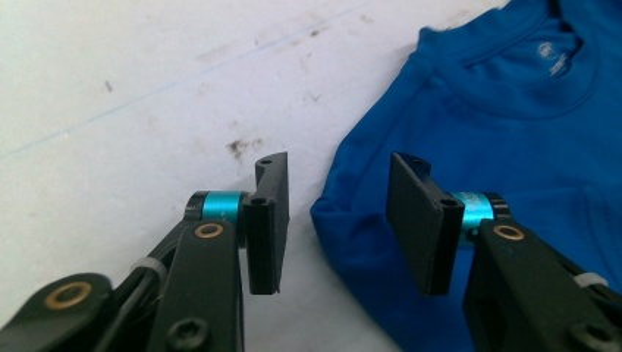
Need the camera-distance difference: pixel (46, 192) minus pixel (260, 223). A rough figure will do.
1 inch
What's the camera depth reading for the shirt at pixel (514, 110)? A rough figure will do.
6 inches
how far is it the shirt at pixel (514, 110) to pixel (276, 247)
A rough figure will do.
5 inches
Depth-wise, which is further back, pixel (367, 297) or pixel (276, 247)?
pixel (367, 297)
